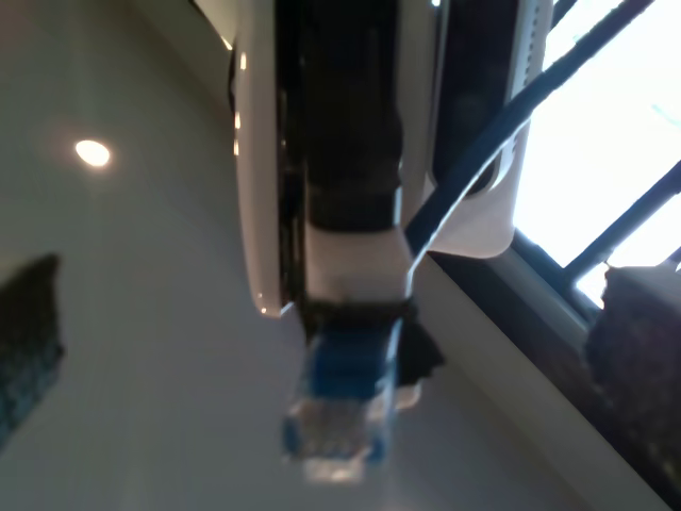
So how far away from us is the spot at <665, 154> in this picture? about 240.1 centimetres
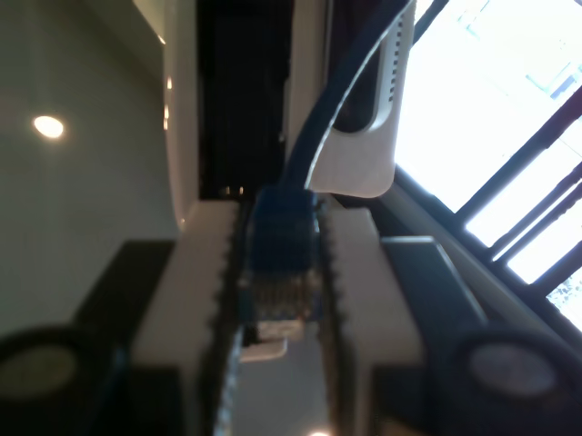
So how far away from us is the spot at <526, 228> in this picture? about 254.1 centimetres
